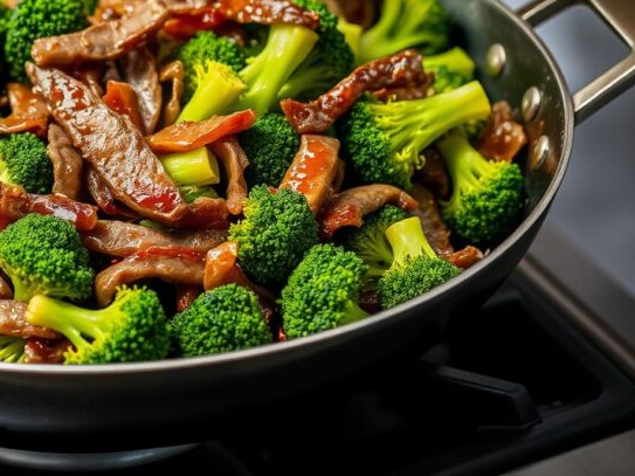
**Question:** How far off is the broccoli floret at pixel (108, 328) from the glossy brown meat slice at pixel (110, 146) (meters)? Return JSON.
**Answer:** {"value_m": 0.087}

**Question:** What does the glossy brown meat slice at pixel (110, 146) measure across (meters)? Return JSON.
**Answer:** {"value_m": 0.021}

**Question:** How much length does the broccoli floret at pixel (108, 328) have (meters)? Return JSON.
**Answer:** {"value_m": 0.049}

